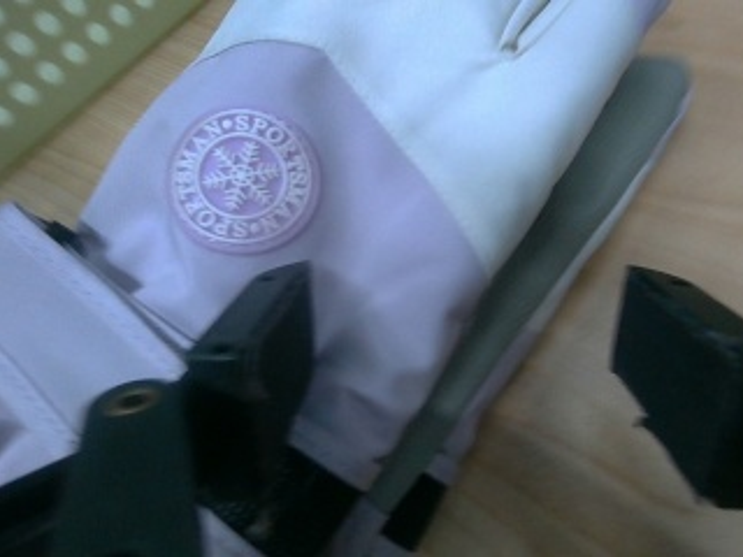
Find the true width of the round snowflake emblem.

approx. 27 mm

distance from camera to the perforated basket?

approx. 224 mm

